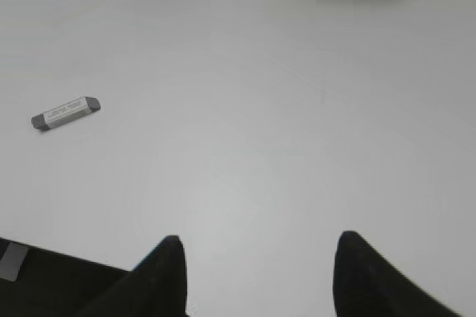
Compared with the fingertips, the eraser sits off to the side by 19.2 centimetres left.
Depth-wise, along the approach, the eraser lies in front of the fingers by 31.2 centimetres.
